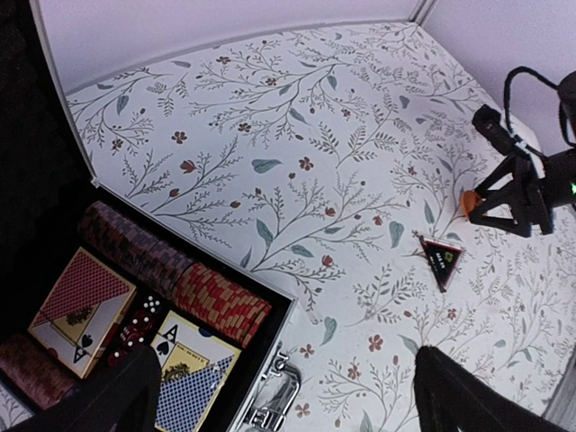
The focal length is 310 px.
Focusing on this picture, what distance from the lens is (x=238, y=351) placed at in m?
0.218

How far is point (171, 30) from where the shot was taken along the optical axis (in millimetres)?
345

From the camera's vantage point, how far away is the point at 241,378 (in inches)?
8.27

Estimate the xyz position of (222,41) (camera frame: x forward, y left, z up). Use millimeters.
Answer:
(398, 92, 250)

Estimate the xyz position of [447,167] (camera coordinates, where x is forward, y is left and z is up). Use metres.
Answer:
(0.388, -0.228, 0.062)

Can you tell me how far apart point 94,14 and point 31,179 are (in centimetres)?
22.8

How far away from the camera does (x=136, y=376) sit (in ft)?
0.252

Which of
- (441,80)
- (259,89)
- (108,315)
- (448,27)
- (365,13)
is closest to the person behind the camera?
(108,315)

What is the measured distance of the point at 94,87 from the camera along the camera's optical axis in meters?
0.320

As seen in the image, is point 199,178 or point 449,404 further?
point 199,178

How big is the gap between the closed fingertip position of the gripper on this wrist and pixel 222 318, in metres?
0.130

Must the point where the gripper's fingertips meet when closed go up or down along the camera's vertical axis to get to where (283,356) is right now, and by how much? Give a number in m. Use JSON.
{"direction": "down", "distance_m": 0.060}

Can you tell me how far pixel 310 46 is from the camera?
1.424 ft

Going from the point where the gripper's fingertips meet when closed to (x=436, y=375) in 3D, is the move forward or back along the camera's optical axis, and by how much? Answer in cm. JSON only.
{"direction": "back", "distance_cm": 1.7}

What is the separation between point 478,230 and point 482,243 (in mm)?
18

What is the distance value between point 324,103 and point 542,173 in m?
0.277

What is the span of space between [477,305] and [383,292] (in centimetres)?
13.6

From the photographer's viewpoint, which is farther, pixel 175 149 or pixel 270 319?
pixel 175 149

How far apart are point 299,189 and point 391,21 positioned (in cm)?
50.4

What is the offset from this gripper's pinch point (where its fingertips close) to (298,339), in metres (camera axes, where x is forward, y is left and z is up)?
(0.162, -0.011, -0.061)

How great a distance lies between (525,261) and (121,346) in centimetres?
51.0

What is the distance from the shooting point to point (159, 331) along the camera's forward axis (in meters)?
0.210

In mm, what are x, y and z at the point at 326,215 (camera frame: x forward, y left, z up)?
(314, -42, -4)

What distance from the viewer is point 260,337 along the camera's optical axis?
22.0 cm

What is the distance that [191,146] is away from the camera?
1.027 feet

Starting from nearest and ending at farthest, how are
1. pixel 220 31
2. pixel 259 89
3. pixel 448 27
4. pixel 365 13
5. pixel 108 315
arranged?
1. pixel 108 315
2. pixel 259 89
3. pixel 220 31
4. pixel 365 13
5. pixel 448 27

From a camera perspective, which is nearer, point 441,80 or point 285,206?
point 285,206
